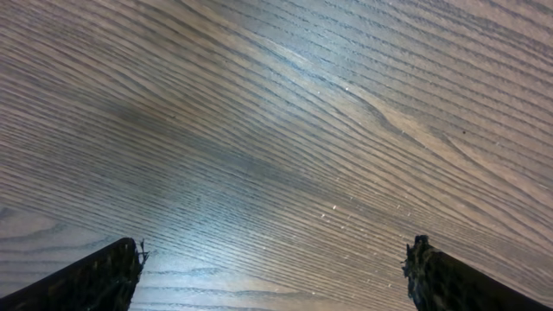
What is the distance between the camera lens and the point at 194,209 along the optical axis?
0.197 metres

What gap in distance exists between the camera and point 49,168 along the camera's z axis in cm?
17.5

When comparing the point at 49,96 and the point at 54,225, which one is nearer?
the point at 49,96

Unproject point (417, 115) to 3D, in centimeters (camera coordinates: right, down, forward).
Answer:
(10.2, -3.0, 20.3)

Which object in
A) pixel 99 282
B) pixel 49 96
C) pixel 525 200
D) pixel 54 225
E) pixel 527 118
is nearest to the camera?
pixel 99 282

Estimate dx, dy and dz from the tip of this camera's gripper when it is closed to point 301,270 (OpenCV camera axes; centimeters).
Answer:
(2.0, 5.9, 13.1)

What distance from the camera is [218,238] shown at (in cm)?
20.7

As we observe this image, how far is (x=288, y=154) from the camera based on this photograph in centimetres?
19.6

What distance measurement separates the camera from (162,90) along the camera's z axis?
6.76 inches

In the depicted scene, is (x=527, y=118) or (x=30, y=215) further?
(x=527, y=118)

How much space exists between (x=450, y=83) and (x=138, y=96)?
0.211 metres

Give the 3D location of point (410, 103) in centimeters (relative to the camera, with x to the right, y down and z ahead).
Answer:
(9.5, -3.8, 19.9)

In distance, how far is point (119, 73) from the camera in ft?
0.542

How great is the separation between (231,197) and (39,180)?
0.397 feet

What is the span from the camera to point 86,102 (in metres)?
0.167

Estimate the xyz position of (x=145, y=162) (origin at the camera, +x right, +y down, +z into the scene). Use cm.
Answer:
(-8.6, 0.4, 18.3)

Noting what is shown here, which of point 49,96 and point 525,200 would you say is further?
point 525,200

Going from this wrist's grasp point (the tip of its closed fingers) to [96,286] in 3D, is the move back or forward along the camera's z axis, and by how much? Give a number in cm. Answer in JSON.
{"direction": "back", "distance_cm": 2.0}

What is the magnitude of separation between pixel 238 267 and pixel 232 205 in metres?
0.054

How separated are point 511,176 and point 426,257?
0.207 metres

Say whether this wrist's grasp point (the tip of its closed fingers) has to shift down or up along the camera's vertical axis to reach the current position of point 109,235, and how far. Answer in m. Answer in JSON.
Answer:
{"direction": "down", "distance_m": 0.022}

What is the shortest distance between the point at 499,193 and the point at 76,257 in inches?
13.15

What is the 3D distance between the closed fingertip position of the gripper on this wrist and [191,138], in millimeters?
113

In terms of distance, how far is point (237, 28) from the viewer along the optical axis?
0.168 metres

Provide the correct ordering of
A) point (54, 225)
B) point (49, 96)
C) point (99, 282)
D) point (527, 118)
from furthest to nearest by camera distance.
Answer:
1. point (527, 118)
2. point (54, 225)
3. point (49, 96)
4. point (99, 282)

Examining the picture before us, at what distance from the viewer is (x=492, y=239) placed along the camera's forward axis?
249 mm

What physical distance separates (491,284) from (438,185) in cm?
17.6
